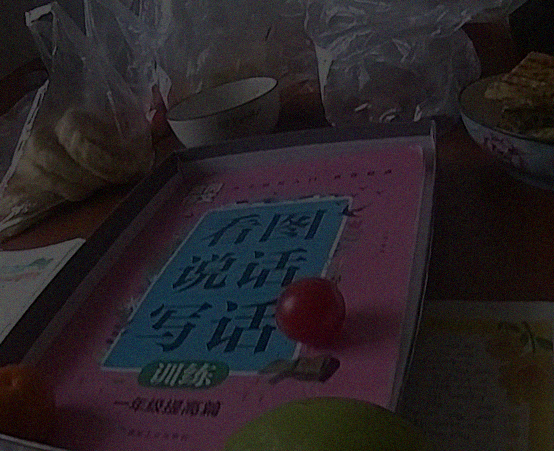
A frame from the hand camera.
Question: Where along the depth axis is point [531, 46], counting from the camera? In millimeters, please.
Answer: Depth: 523 millimeters.

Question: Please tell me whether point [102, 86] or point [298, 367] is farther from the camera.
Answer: Point [102, 86] is further away.

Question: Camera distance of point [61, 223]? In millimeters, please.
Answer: Approximately 515 millimeters.

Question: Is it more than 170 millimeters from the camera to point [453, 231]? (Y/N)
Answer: Y

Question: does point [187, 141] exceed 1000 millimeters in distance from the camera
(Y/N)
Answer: N

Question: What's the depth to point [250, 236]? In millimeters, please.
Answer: 356 millimeters.

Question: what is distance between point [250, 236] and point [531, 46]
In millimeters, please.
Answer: Somewhere around 402 millimeters.

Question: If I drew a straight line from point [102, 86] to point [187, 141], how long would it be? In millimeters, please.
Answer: Best guess: 106 millimeters.

